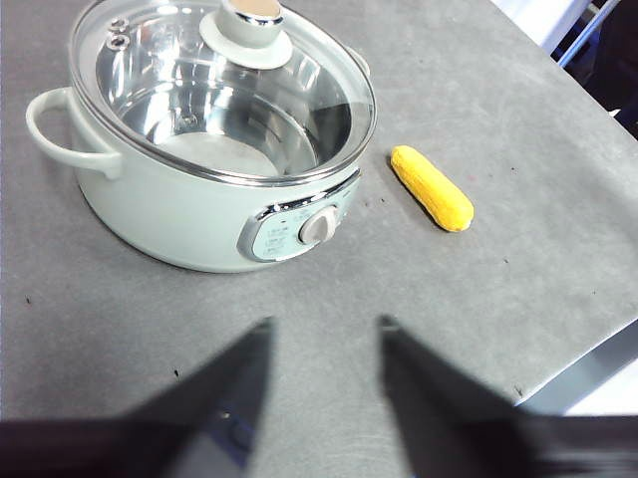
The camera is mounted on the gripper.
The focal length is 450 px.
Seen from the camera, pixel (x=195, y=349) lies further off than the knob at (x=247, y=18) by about 5.1 centimetres.
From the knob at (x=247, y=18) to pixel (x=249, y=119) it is 16.9 centimetres.
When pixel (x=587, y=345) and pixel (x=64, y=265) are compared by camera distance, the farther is pixel (x=587, y=345).
